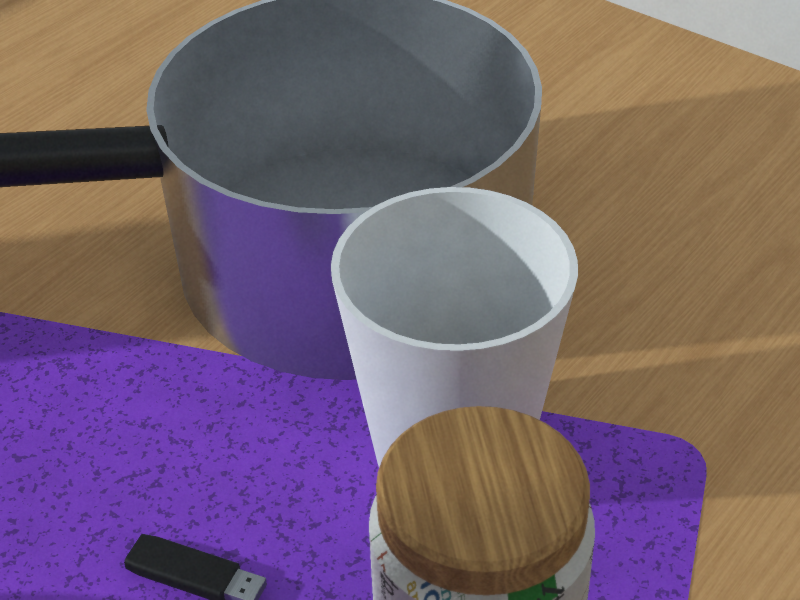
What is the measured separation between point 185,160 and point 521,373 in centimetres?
23.4

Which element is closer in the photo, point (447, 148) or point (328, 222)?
point (328, 222)

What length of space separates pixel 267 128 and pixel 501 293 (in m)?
0.197

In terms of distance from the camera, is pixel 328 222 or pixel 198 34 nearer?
pixel 328 222

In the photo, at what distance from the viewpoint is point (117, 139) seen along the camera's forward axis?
0.589 metres

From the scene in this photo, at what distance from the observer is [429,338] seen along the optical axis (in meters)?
0.587

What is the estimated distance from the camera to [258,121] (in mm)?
705

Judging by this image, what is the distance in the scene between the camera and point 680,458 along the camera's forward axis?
0.582 m

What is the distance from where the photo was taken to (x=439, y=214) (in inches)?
21.79

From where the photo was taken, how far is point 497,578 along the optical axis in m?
0.398

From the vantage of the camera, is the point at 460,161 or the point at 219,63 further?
the point at 460,161

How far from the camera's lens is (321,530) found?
0.559 m

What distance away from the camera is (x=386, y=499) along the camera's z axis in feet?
1.355

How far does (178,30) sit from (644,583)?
1.481 feet

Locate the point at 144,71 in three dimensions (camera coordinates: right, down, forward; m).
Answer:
(-0.143, -0.128, 0.799)

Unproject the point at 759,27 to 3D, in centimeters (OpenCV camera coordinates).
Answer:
(19.9, -15.1, 78.8)

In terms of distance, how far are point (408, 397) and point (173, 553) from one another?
0.370 ft
